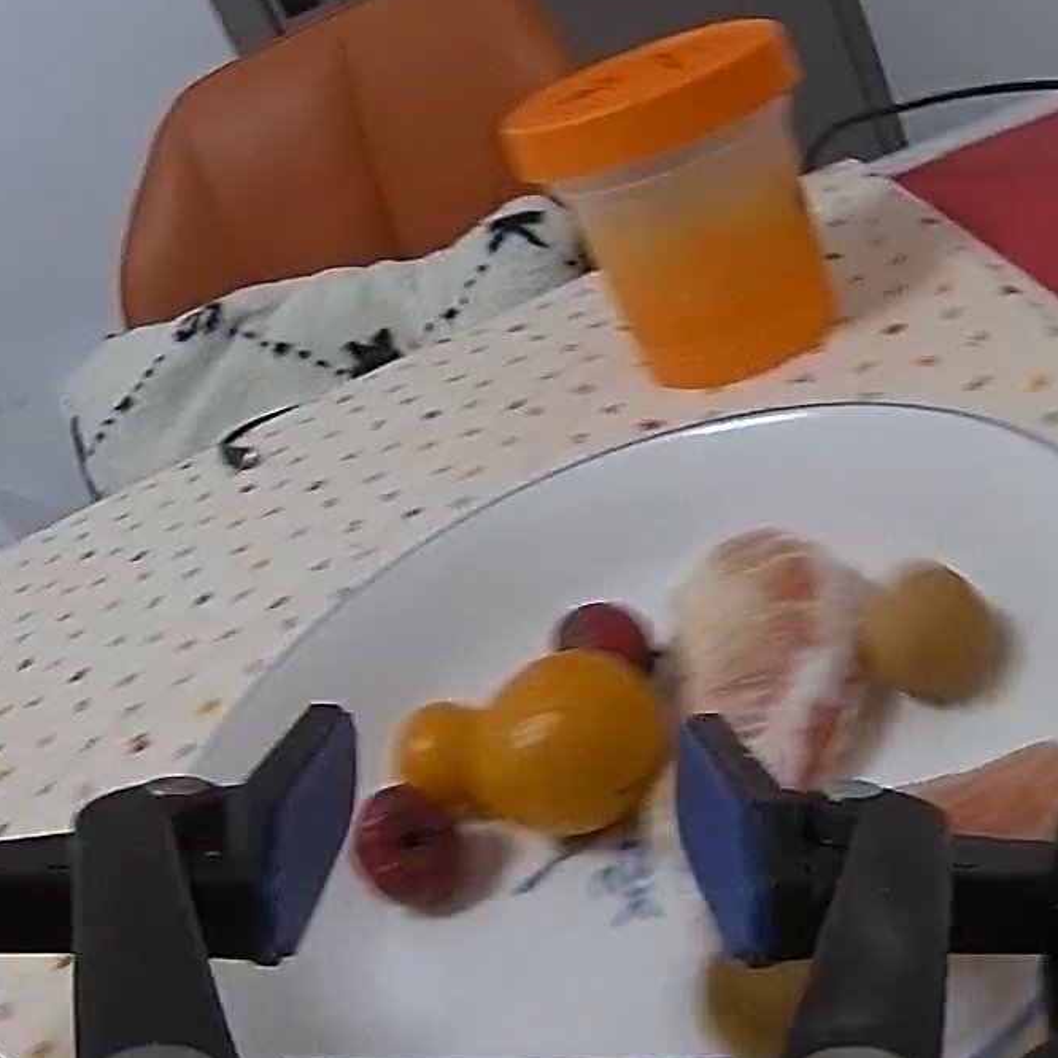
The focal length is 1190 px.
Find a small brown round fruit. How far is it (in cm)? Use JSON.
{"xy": [931, 637], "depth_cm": 21.2}
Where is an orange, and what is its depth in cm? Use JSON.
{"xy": [577, 731], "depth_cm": 22.2}
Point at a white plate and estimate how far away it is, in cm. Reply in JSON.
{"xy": [577, 960], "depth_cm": 20.8}
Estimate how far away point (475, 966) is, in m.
0.217
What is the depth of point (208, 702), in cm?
35.9
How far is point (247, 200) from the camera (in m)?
0.997
